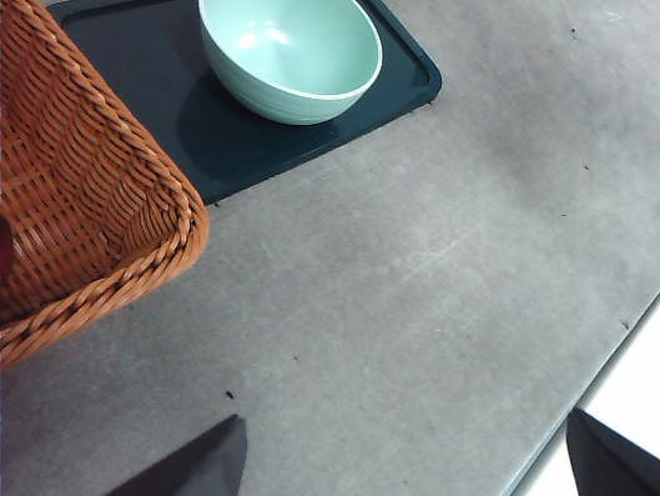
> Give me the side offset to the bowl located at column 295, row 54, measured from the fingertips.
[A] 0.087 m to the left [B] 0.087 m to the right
[A] 0.087 m to the left
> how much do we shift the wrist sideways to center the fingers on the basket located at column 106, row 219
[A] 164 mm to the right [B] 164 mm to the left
[B] 164 mm to the left
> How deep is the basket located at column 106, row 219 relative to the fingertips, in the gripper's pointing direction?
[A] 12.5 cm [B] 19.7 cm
[B] 19.7 cm
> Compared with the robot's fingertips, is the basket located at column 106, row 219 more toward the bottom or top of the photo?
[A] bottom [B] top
[B] top
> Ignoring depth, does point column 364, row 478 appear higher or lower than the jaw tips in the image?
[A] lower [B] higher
[A] lower
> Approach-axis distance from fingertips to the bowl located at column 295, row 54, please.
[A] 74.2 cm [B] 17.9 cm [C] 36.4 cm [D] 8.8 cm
[C] 36.4 cm
